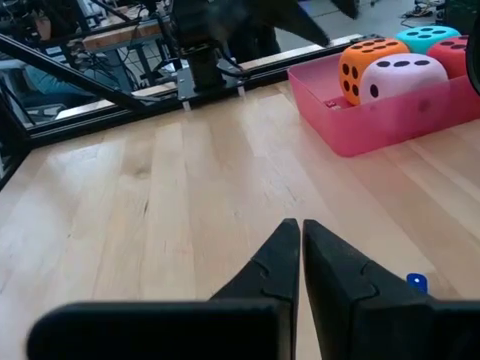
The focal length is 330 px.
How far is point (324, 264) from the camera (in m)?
0.08
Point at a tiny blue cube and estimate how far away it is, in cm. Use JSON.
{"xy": [419, 38], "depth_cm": 44.5}
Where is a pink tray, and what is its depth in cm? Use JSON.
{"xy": [361, 128], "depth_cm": 37.3}
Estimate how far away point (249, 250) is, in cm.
30.1
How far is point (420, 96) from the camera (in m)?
0.36
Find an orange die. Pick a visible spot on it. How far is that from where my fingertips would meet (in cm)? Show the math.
Where the fingertips would meet: pixel (304, 232), depth ~ 10.9 cm
Orange die: pixel (366, 51), depth ~ 45.0 cm
Forward = object depth - fingertip depth = 45.0 - 10.9 = 34.1 cm
Right of the fingertips ~ 12.0 cm
Down from the fingertips ~ -19.3 cm
Distance = sqrt(forward**2 + right**2 + down**2) = sqrt(34.1**2 + 12.0**2 + (-19.3)**2) = 41.0 cm
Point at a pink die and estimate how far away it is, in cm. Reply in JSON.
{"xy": [399, 73], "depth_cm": 36.8}
